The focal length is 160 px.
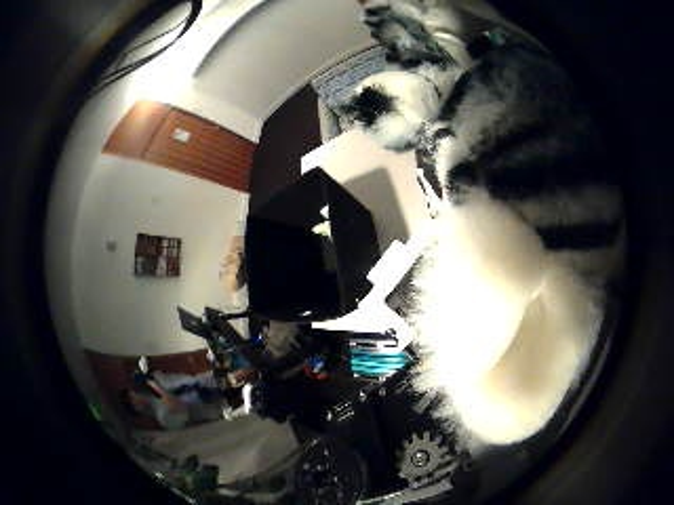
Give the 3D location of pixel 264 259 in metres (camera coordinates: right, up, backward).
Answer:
(-0.201, -0.032, -0.432)

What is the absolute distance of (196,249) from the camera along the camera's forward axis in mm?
1888

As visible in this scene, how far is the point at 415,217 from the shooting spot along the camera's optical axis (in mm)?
438

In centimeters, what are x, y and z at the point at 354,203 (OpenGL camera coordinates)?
(5.3, 11.8, -39.7)

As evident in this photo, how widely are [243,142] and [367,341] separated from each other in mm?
3994

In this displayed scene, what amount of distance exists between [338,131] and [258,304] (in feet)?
4.194

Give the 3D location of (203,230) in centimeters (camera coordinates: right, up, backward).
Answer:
(-203.2, 28.4, -200.3)

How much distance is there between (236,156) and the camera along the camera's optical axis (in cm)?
256.4

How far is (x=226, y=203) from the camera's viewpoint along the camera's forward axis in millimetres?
2384

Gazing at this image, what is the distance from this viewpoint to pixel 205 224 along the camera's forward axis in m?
2.042

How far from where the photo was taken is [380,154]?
0.519m

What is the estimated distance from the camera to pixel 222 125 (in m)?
2.219

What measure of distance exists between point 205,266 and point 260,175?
6.019ft

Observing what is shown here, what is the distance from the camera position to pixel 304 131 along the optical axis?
208.8 centimetres

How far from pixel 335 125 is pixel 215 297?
2697mm

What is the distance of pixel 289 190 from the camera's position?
0.353 metres

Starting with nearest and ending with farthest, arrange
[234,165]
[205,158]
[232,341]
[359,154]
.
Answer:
[359,154]
[232,341]
[205,158]
[234,165]

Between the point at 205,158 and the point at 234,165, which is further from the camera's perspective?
the point at 234,165

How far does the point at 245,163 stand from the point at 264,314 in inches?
137.38

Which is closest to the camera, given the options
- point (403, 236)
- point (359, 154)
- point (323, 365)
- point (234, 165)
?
point (403, 236)

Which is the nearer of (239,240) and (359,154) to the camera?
(359,154)

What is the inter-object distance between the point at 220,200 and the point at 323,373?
288.7 cm

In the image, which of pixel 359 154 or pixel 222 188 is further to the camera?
pixel 222 188
